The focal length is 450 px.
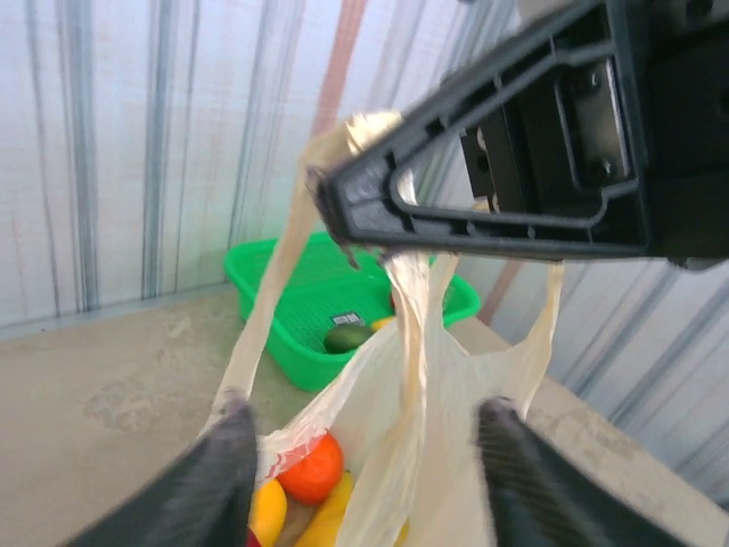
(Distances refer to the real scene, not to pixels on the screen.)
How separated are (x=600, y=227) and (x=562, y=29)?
0.048 meters

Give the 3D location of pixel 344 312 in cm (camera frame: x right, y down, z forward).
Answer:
(-2.6, 7.2, 75.7)

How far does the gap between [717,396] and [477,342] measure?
1.180ft

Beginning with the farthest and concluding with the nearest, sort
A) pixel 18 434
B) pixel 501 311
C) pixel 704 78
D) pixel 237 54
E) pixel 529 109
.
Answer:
1. pixel 501 311
2. pixel 237 54
3. pixel 18 434
4. pixel 529 109
5. pixel 704 78

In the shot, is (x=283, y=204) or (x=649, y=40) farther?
(x=283, y=204)

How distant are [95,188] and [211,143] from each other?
0.523 ft

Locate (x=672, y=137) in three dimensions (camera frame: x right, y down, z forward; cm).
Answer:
(7.3, -3.1, 10.3)

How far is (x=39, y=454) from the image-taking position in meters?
0.430

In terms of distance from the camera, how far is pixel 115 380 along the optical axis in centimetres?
52.5

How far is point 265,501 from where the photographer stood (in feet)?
1.299

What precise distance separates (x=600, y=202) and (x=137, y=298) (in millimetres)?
689

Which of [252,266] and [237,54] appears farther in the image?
[252,266]

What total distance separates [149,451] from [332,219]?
0.468m

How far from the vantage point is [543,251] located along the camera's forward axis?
106 mm

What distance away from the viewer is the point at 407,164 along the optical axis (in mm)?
101

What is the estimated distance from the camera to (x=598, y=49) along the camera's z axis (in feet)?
0.329

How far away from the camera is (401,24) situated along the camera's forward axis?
711 millimetres

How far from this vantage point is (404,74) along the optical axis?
779 mm

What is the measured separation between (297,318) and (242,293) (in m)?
0.138

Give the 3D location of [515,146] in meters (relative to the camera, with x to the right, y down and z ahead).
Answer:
(0.044, -0.035, 0.125)

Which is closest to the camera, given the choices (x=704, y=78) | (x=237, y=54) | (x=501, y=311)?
(x=704, y=78)

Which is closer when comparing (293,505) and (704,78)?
(704,78)

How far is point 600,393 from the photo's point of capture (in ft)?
2.569
